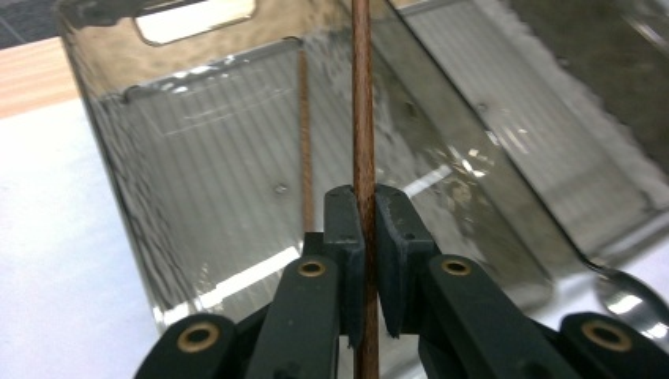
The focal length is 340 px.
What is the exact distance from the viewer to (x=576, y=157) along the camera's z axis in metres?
0.27

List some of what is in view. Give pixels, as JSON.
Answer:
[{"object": "thin wooden chopstick", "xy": [363, 119]}]

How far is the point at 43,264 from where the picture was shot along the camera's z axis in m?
0.20

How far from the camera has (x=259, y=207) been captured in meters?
0.23

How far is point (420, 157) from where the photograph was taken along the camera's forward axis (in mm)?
200

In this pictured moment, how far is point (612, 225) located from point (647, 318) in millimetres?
63

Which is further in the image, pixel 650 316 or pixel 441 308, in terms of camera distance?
pixel 650 316

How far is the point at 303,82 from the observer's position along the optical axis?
0.27 meters

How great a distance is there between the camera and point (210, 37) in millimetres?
262

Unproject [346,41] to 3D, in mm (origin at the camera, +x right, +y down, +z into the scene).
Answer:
(8, -99, 229)

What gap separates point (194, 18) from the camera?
0.796ft

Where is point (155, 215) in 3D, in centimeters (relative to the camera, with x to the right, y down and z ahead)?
(-10.3, 1.5, 19.6)

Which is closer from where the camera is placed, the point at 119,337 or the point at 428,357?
the point at 428,357

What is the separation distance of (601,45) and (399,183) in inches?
7.43

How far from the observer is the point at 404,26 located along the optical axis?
0.683ft

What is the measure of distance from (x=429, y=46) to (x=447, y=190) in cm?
17.6

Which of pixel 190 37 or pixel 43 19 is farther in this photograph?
pixel 43 19

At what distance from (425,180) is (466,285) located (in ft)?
0.48
